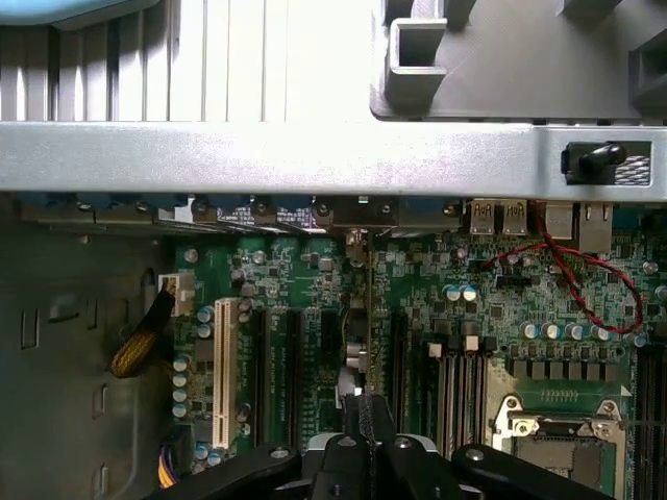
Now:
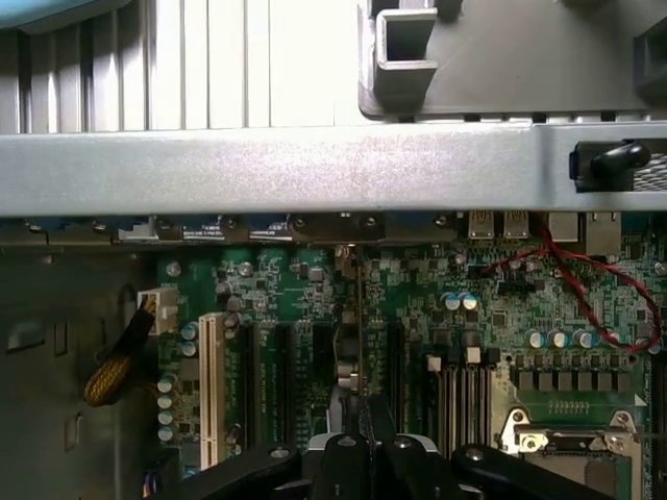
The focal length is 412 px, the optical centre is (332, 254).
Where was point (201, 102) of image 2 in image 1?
[221, 99]
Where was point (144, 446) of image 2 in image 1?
[160, 420]
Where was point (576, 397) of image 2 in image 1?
[567, 386]
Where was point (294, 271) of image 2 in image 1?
[305, 260]
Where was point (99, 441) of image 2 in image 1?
[120, 412]
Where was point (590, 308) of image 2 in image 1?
[582, 303]
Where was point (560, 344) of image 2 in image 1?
[553, 335]
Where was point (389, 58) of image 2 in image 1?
[401, 64]
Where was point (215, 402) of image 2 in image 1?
[227, 381]
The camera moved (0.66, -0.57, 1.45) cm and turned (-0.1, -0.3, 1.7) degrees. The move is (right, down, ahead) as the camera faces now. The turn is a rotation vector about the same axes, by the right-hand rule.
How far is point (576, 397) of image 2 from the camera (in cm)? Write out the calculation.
Match in image 1: (567, 386)
Lens distortion: small
Without the rotation = (567, 386) rotated by (0.1, 0.3, -1.7) degrees = (574, 379)
Parallax in y = 379 − 397 = -18 px
Pixels from centre = 379 − 254 = 125 px
Depth = (focal length × move down − pixels from centre × move ahead) ÷ parallax = (412 × (-0.57) − 125 × 1.45) ÷ (-18) = (-234.84 − 181.25) ÷ (-18) = -416.09 ÷ (-18) = 23.1 cm
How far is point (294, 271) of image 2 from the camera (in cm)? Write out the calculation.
Match in image 1: (305, 260)
Lens distortion: small
Without the rotation = (305, 260) rotated by (0.1, 0.3, -1.7) degrees = (307, 260)
Parallax in x = 307 − 294 = 13 px
Pixels from centre = 307 − 332 = -25 px
Depth = (focal length × move right − pixels from centre × move ahead) ÷ parallax = (412 × 0.66 − (-25) × 1.45) ÷ 13 = (271.92 − (-36.25)) ÷ 13 = 308.17 ÷ 13 = 23.7 cm
